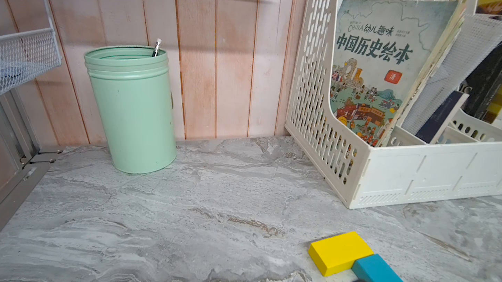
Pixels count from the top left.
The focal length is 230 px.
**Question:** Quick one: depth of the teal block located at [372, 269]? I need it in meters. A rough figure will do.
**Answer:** 0.23 meters

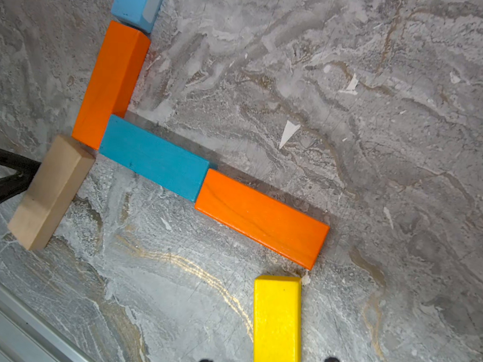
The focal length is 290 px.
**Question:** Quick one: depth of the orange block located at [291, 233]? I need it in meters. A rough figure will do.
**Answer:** 0.18 meters

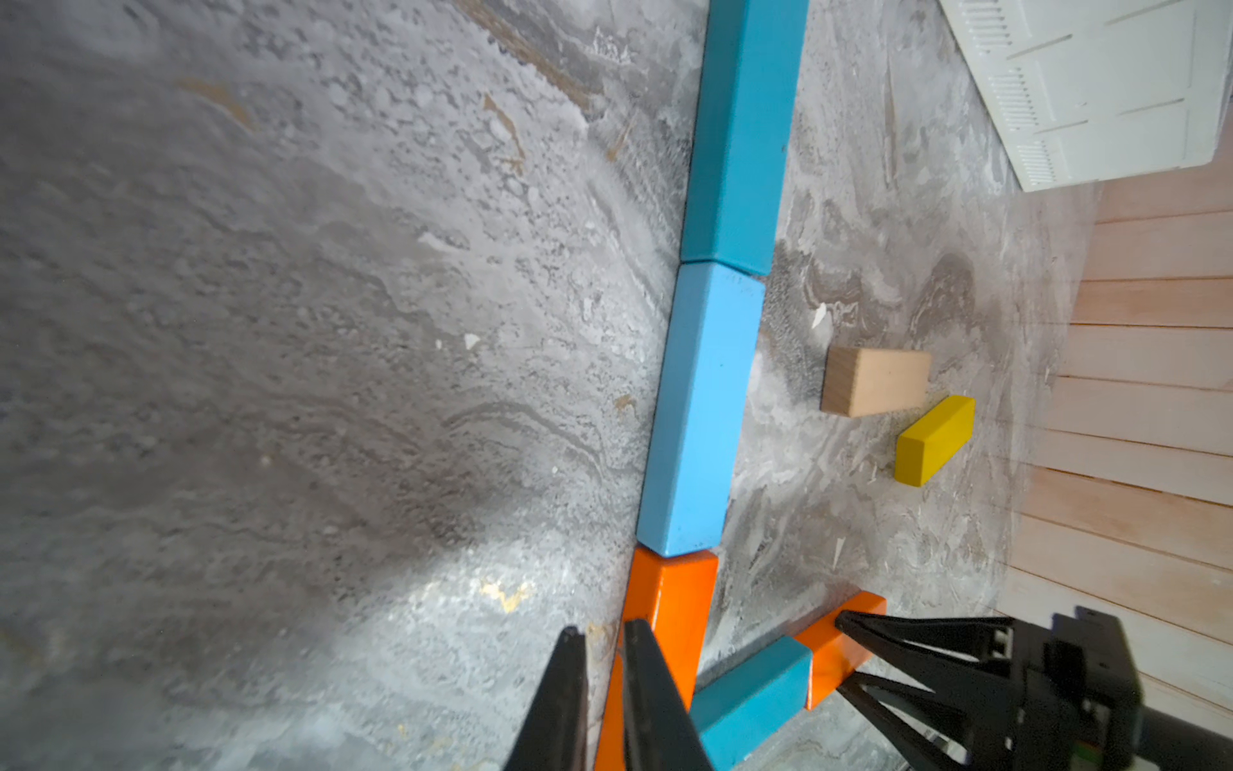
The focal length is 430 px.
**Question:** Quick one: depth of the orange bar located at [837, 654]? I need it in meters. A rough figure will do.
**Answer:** 0.23 meters

